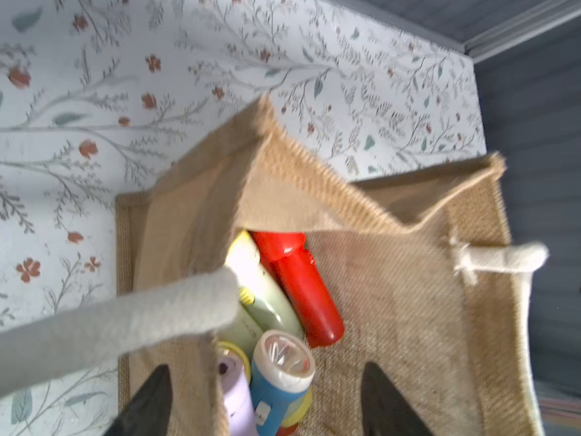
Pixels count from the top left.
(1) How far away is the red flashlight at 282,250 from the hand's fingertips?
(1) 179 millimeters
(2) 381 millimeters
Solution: (1)
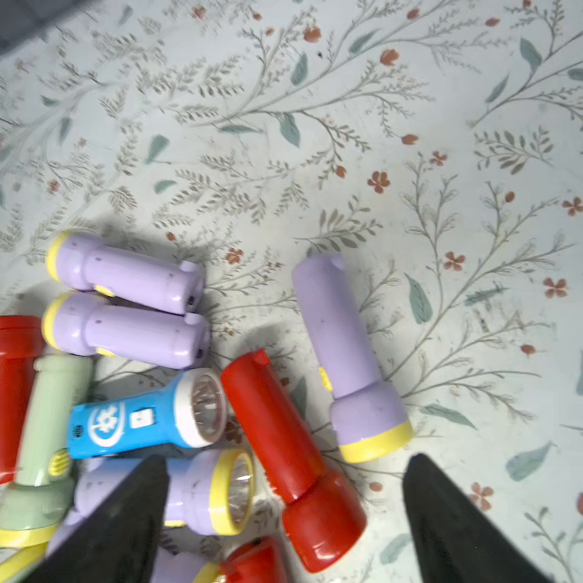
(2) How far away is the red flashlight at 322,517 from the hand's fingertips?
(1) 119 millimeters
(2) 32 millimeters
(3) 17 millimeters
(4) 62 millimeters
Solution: (1)
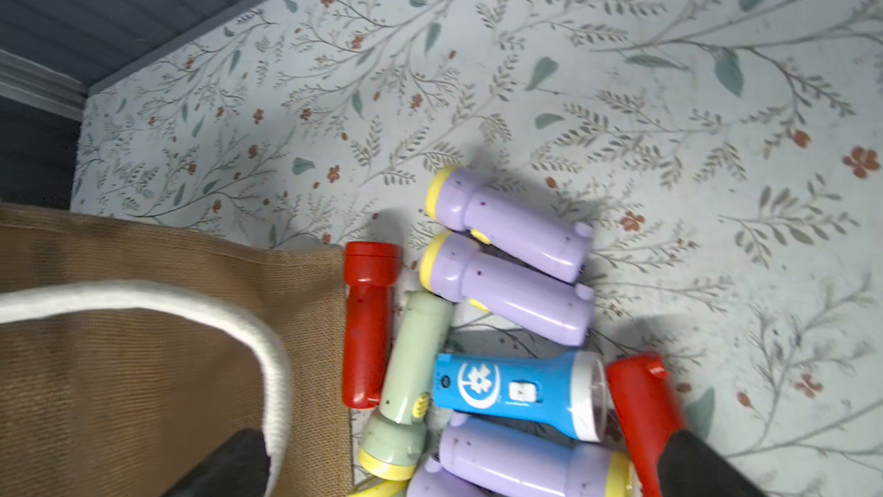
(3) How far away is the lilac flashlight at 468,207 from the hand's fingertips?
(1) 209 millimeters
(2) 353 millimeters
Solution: (1)
